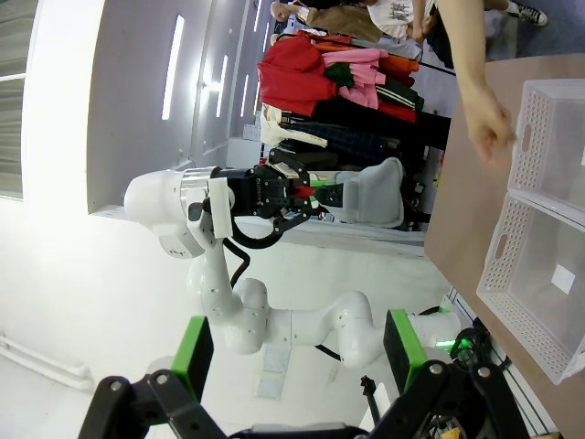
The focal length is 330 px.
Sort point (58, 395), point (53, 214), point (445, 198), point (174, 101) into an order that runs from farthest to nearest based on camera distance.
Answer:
1. point (174, 101)
2. point (58, 395)
3. point (53, 214)
4. point (445, 198)

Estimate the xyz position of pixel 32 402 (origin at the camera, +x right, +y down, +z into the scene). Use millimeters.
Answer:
(-2083, 1414, 1753)

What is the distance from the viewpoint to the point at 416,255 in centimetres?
202.6

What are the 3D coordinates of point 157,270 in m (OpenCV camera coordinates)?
(-0.837, 0.276, 1.911)

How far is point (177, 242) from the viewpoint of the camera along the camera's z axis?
548mm

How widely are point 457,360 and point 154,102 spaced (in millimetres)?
2863

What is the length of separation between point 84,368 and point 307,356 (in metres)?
1.768

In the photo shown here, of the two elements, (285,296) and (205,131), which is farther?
(205,131)

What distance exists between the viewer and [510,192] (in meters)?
0.511

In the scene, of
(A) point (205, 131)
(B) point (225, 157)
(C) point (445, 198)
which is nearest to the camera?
(C) point (445, 198)

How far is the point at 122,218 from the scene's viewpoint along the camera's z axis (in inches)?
73.43

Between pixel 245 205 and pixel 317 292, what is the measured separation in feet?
5.371

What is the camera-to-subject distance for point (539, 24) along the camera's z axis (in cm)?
121.0

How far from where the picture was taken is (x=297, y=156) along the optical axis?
1.919 metres

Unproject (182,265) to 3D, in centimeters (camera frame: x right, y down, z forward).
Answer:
(-66.9, 24.2, 190.8)

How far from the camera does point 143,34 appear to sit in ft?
6.860

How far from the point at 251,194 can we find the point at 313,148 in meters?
1.525

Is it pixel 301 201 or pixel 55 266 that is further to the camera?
pixel 55 266

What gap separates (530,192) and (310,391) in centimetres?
227.0

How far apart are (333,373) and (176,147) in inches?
106.08

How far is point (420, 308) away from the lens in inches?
83.01

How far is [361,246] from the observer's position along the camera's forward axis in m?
2.037

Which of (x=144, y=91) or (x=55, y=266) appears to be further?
(x=144, y=91)
